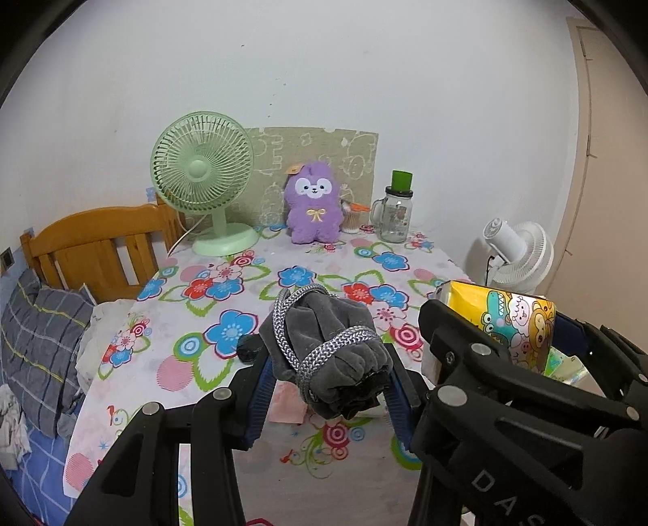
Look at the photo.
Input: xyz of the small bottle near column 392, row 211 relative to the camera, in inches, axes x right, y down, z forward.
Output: (6.6, -7.2, 23.6)
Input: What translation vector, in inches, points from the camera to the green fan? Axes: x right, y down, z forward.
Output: (-8.9, -9.1, 14.9)
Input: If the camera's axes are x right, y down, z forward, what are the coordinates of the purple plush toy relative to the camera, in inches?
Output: (-1.4, -8.4, 22.8)
